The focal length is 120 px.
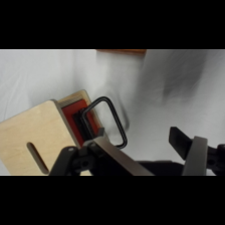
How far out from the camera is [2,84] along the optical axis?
29.9cm

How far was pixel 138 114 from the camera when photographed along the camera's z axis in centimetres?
25.1

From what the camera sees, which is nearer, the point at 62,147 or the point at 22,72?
the point at 62,147

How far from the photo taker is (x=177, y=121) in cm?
23.8

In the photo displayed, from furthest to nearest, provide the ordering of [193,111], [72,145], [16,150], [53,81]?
[53,81], [193,111], [16,150], [72,145]

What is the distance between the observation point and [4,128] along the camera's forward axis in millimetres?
191

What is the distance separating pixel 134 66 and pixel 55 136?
0.179m

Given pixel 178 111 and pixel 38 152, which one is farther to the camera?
pixel 178 111

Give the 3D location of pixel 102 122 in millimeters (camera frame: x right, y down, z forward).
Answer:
(-22, 18, 273)

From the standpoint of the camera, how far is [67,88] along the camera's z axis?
0.876 ft

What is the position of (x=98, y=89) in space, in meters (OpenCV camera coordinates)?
(-0.029, -0.050, 0.253)

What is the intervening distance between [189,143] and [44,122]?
17.8 cm

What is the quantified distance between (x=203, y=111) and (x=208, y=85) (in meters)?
0.047

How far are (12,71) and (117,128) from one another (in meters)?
0.275

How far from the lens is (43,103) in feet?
0.540

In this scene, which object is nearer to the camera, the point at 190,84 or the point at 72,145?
the point at 72,145

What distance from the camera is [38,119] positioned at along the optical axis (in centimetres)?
17.3

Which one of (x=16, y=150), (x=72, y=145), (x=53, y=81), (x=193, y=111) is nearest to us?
(x=72, y=145)

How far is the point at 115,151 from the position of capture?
90mm

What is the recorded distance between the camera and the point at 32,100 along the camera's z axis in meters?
0.294

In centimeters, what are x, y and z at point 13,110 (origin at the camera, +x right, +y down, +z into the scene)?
(-25.8, -1.1, 31.5)

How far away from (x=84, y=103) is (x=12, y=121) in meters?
0.120

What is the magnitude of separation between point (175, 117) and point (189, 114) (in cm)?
2.5
